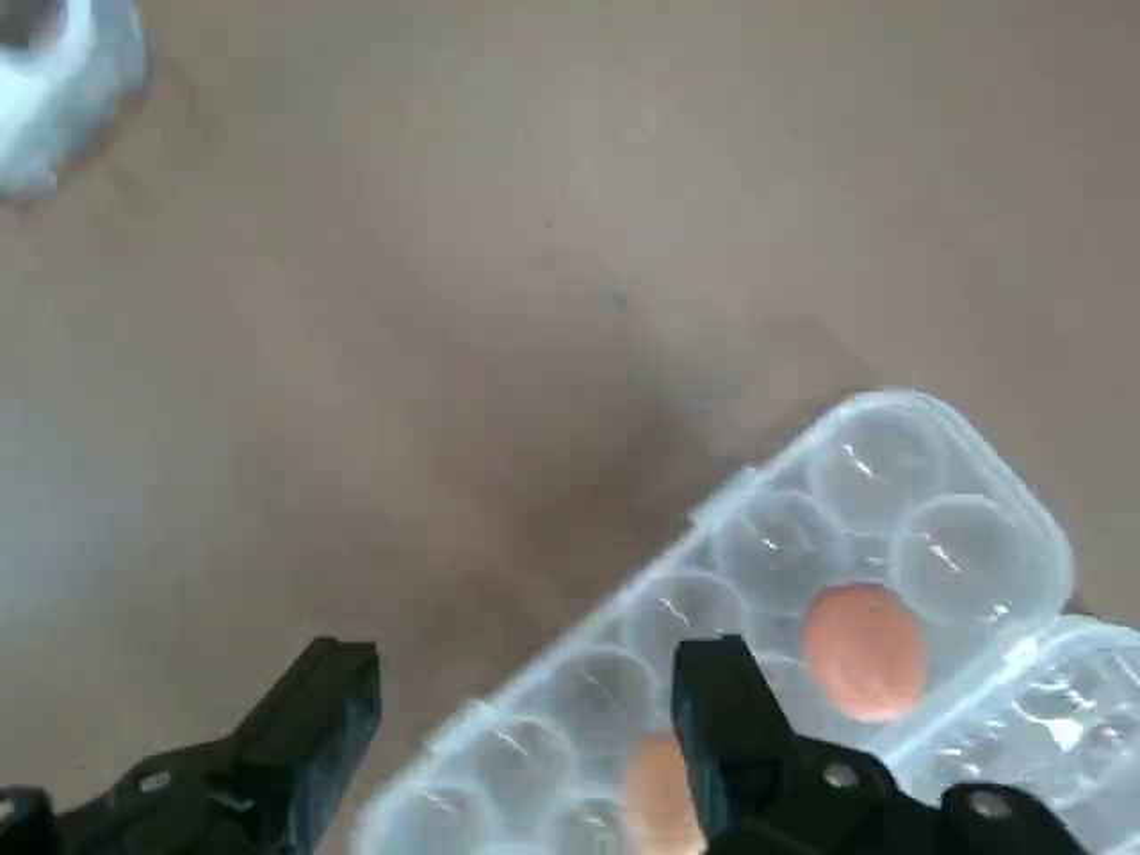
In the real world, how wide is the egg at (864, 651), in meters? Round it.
About 0.04 meters
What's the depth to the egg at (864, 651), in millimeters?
About 250 millimeters
